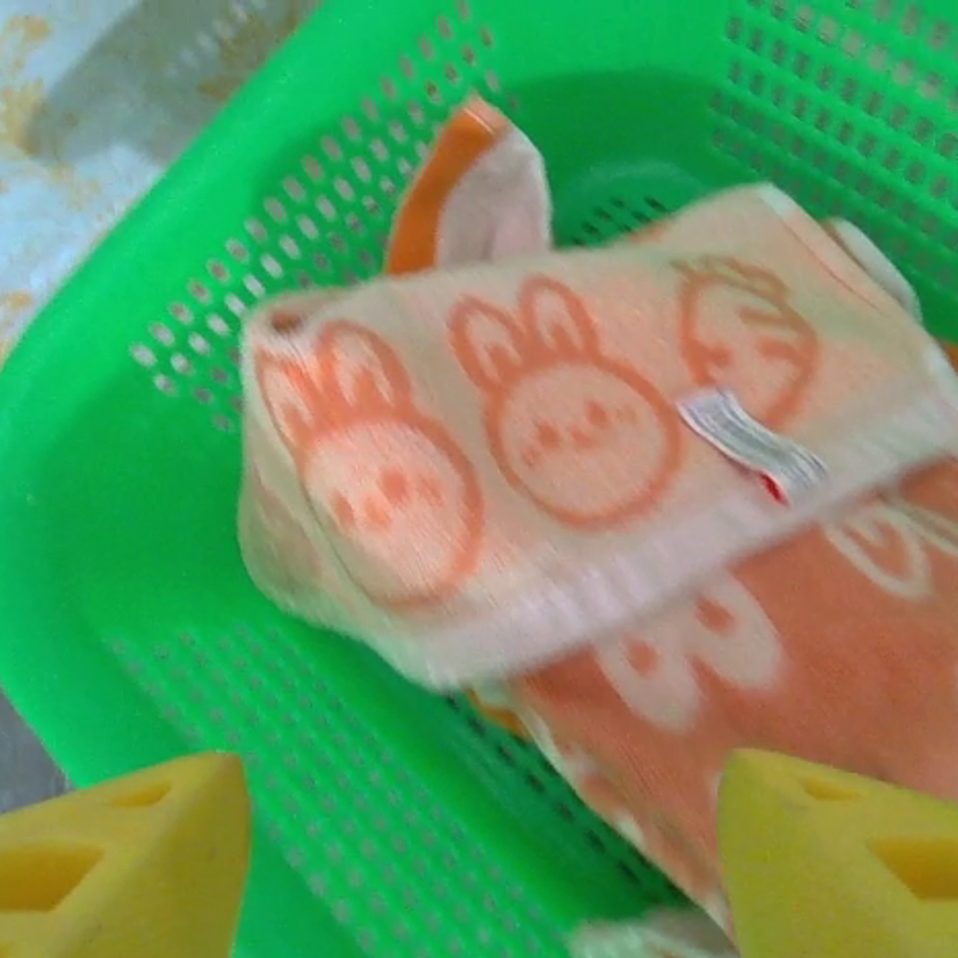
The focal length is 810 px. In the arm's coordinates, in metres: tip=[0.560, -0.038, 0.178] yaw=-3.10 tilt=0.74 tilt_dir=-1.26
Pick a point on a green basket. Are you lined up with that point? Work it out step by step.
Green basket: at (422, 854)
Spot straight below the gripper: (581, 742)
Gap right in the picture: about -0.042 m
Gap up in the picture: about -0.027 m
Picture right, in the arm's axes = (cos(yaw), sin(yaw)) = (cos(-3.10), sin(-3.10)) = (-0.999, -0.042)
Picture up, in the arm's axes = (-sin(yaw), cos(yaw)) = (0.042, -0.999)
Move = gap right * picture right + gap up * picture up = -0.042 * (-0.999, -0.042) + (-0.027) * (0.042, -0.999) = (0.041, 0.029) m
New position = tip + move = (0.560, -0.038) + (0.041, 0.029) = (0.601, -0.009) m
Length of the move = sqrt(0.041^2 + 0.029^2) = 0.050 m
Lined up (within 0.02 m)? 0.050 >= 0.02, so no
